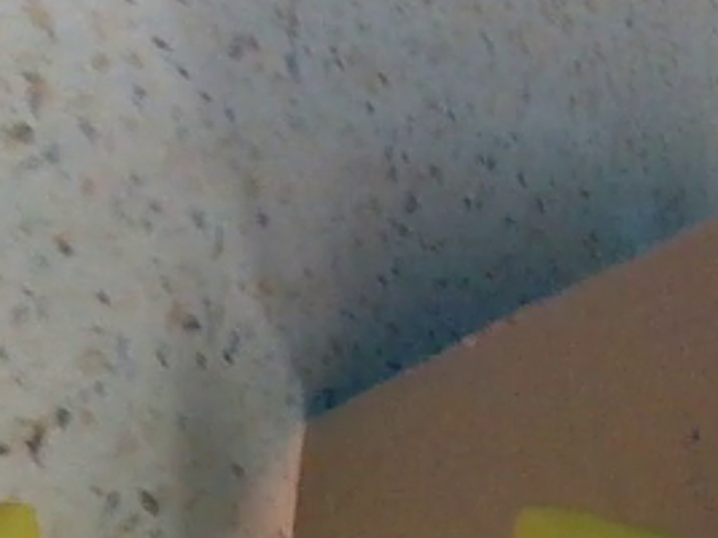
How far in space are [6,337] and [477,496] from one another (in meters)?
0.06

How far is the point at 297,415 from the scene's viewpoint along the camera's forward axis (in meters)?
0.14

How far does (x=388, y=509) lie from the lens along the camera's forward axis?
133 millimetres

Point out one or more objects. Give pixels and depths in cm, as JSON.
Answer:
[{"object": "cardboard panel", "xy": [695, 340], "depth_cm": 11.4}]

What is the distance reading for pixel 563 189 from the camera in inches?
8.67

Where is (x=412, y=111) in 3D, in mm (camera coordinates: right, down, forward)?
(9, -26, 171)

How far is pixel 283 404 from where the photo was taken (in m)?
0.14

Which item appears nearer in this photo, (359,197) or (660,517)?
(660,517)

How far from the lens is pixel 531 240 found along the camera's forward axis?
208 millimetres

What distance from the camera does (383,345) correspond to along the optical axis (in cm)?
16.3

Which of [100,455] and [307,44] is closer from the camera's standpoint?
[100,455]

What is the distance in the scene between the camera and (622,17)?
250mm

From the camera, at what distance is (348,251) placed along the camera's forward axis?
15.6cm

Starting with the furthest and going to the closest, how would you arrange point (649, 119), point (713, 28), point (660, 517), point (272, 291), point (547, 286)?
point (713, 28) → point (649, 119) → point (547, 286) → point (272, 291) → point (660, 517)

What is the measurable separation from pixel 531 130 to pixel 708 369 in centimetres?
10.3

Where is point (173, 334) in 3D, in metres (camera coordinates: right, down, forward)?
(-0.022, 0.008, 0.125)

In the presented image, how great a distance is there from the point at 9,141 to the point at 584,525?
0.07m

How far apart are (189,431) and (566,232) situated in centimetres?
11.6
